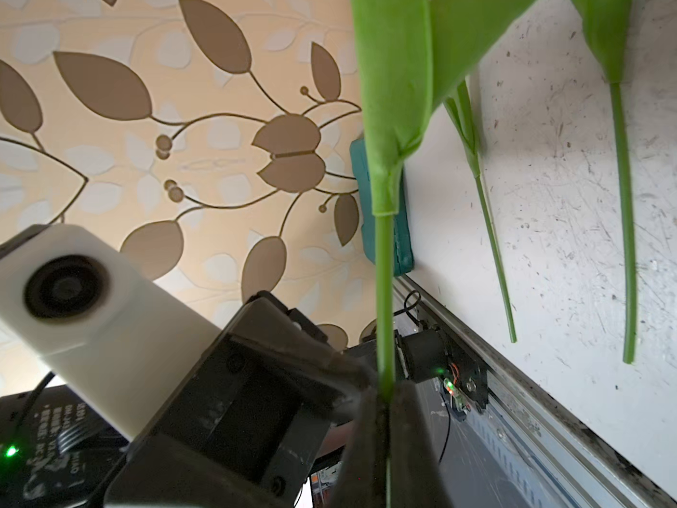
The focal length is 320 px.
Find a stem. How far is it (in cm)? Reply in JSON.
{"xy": [615, 86], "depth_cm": 18.6}
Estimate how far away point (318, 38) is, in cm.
67.1
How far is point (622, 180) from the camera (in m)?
0.193
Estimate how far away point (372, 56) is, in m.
0.093
